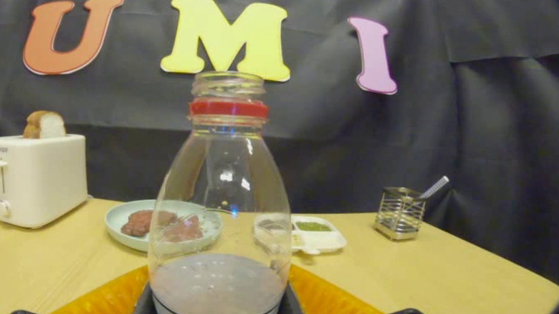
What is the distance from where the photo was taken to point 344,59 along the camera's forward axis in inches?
30.17

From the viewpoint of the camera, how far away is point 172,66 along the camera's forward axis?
613 millimetres

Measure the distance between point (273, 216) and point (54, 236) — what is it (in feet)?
1.36

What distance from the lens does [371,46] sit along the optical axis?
2.627 feet

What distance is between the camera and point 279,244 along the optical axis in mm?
103

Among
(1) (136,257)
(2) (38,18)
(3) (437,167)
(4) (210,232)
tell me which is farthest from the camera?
(3) (437,167)

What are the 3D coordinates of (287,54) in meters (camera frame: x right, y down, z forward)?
(0.035, -0.328, 0.713)

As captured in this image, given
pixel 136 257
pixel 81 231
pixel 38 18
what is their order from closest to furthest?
pixel 136 257, pixel 81 231, pixel 38 18

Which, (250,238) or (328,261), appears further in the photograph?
(328,261)

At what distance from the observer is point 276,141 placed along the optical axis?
0.70m

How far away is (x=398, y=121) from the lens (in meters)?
0.83

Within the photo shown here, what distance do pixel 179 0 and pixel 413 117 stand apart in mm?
850

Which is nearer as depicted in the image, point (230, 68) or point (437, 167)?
point (230, 68)

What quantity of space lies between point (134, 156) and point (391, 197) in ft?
1.94

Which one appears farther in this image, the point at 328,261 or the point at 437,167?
the point at 437,167

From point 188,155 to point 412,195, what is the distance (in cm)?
51.9

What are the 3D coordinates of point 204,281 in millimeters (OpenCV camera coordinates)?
(-25, 53, 88)

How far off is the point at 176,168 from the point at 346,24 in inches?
34.90

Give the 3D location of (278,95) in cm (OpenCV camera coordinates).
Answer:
(0.2, -18.5, 69.9)

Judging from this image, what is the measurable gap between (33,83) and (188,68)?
44.6 cm

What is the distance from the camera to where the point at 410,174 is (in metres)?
0.86

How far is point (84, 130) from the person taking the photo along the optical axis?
1.755 ft

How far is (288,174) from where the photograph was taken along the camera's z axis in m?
0.71
